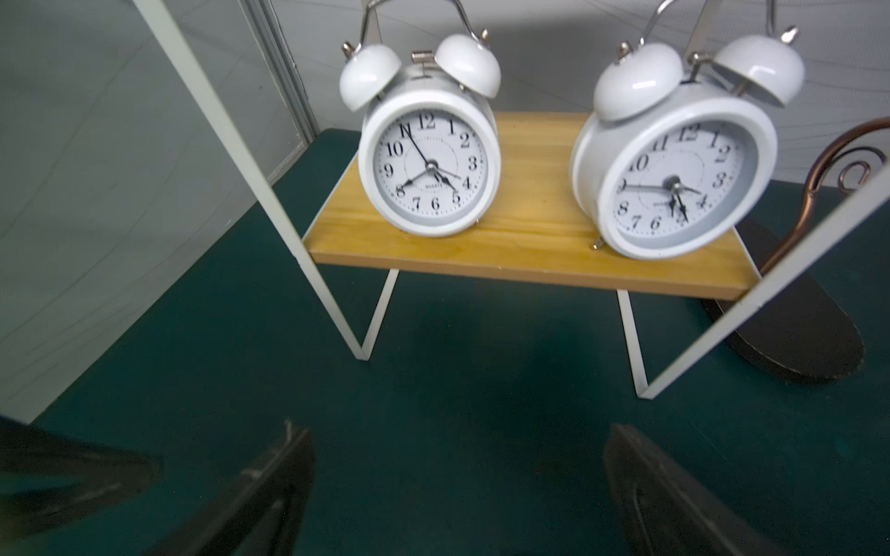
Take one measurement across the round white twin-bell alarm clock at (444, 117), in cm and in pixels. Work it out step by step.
Real size ≈ 6.9 cm
Opposite edges: (364, 118), (494, 117)
Size in pixels = sqrt((494 - 364)^2 + (118 - 117)^2) = 130 px
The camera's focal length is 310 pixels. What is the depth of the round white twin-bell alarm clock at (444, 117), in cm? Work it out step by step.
Depth = focal length * real size / size in pixels = 310 * 6.9 / 130 = 16.5 cm
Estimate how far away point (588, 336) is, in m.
0.353
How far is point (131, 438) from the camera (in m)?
0.311
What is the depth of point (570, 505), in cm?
25.9
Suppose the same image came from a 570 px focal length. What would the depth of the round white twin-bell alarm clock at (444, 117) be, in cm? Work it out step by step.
Depth = focal length * real size / size in pixels = 570 * 6.9 / 130 = 30.3 cm
